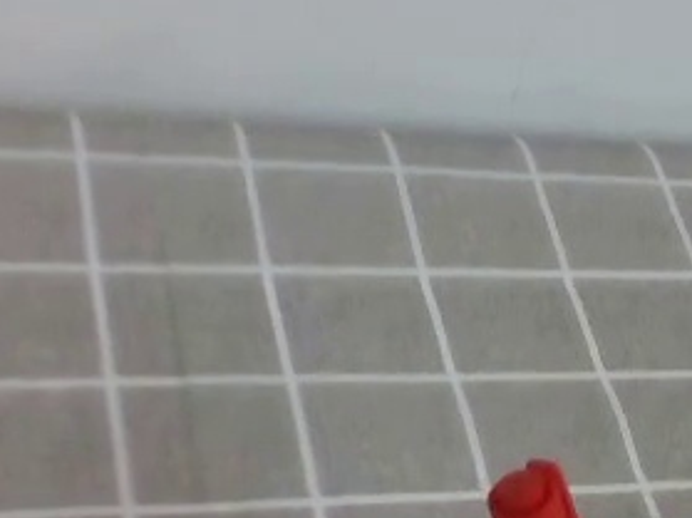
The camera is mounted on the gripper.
**Question:** Depth to the spot at pixel [120, 516], please. Roughly is fine.
**Answer:** 38 centimetres

**Question:** Estimate how far the spot at pixel [155, 301] lies from the spot at pixel [26, 78] in the physical scene. Roughly is fine.
**Answer:** 8 centimetres

**Question:** 20 centimetres — is the spot at pixel [142, 149] closer than that to the camera?
**Answer:** No

**Question:** Tell me how far into the scene the spot at pixel [26, 78] sits, measured from the camera. Roughly is fine.
**Answer:** 46 centimetres

